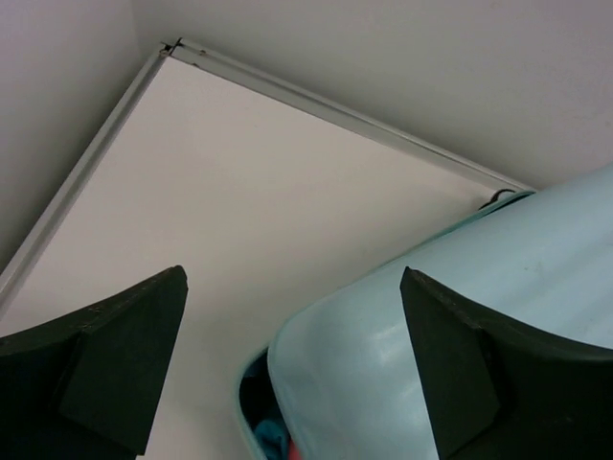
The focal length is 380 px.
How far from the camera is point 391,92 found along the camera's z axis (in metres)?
0.560

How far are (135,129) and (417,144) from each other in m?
0.419

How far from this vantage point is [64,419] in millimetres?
76

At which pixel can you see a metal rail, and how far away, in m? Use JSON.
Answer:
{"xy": [316, 102], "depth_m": 0.590}

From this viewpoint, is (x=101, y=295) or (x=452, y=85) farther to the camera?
(x=452, y=85)

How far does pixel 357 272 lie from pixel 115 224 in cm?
29.0

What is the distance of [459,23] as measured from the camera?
45.3 centimetres

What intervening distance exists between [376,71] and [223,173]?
264 mm

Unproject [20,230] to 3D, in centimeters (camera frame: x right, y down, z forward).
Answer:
(-34.7, 0.0, 44.5)

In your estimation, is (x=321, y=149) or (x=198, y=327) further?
(x=321, y=149)

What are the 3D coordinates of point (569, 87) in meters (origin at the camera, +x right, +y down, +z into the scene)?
(0.338, -0.186, 0.483)

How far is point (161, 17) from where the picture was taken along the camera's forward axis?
55.1cm

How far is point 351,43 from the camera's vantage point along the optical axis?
50.9 cm

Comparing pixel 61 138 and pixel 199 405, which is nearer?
pixel 199 405

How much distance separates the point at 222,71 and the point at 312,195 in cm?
24.5

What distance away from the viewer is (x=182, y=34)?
1.855ft

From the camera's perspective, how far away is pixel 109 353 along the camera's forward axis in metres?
0.092

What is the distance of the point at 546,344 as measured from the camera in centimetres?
7.3

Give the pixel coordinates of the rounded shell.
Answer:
(359,350)
